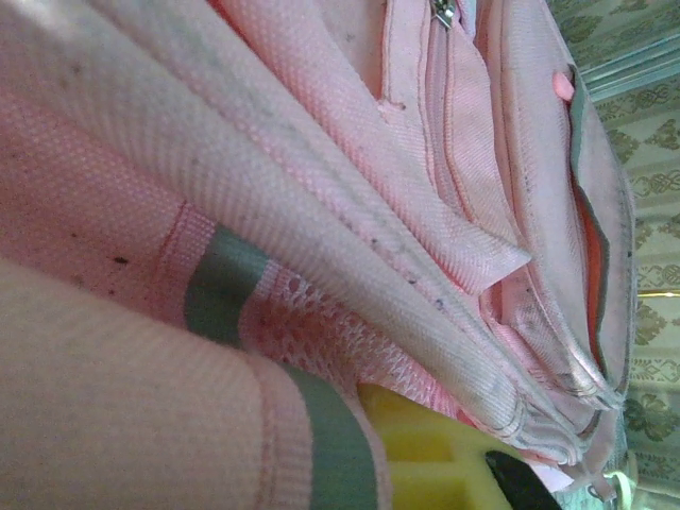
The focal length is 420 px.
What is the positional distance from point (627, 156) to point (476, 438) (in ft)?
2.517

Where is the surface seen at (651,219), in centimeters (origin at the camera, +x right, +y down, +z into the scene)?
(47.9, -5.6, 63.6)

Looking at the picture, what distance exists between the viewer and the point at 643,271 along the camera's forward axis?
0.638 metres

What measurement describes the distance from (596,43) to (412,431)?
0.737 m

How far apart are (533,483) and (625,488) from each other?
1.963 ft

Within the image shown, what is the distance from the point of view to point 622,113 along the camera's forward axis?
2.216 ft

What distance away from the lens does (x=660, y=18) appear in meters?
0.566

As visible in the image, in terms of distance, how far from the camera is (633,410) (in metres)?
0.630

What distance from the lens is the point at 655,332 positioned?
0.620 metres

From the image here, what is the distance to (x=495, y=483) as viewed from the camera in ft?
0.185

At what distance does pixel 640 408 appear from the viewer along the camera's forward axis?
0.625 metres

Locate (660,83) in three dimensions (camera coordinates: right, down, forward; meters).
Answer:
(0.497, -0.270, 0.642)

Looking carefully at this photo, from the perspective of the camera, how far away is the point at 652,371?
61.8 centimetres

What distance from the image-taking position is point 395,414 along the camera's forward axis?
7.6cm

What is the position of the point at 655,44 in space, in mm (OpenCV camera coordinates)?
(468, -318, 617)
